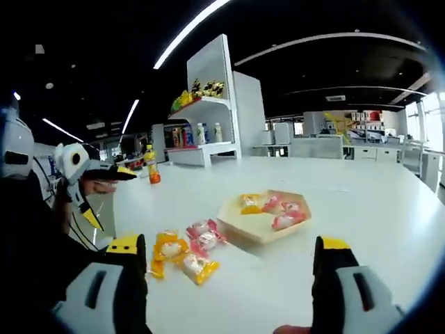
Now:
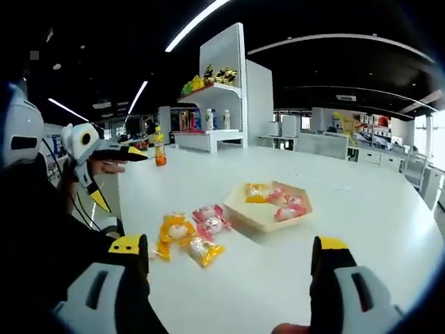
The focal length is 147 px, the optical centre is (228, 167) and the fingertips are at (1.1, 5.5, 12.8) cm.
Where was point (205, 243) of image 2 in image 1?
[199, 260]
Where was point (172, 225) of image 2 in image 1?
[165, 243]
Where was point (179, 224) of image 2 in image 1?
[172, 241]
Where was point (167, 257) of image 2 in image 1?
[161, 275]
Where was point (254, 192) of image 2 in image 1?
[249, 203]
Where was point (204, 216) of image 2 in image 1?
[198, 232]
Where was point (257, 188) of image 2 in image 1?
[252, 198]
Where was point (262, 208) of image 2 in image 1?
[258, 218]
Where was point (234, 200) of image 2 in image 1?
[228, 213]
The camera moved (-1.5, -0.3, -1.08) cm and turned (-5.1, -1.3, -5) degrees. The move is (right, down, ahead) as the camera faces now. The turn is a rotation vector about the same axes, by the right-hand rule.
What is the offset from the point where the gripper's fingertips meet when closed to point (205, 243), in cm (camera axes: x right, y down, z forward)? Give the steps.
Match in image 1: (199, 260)
Lens distortion: too large to triangulate
Depth by eye ≈ 21.5 cm
Right of the camera ≈ -3.8 cm
Down from the camera ≈ 12.5 cm
From the fingertips = (right, down, depth) - fingertips = (-3.8, 12.5, 21.5) - (1.1, 5.5, 12.8) = (-4.9, 7.0, 8.7) cm
Between the fingers? no
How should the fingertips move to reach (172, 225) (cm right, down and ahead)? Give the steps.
Match in image 1: (165, 243)
Lens distortion: too large to triangulate
Depth by eye ≈ 25.4 cm
Right of the camera ≈ -10.9 cm
Down from the camera ≈ 11.2 cm
From the fingertips = (right, down, depth) - fingertips = (-10.9, 11.2, 25.4) - (1.1, 5.5, 12.8) = (-12.0, 5.7, 12.6) cm
Between the fingers? no
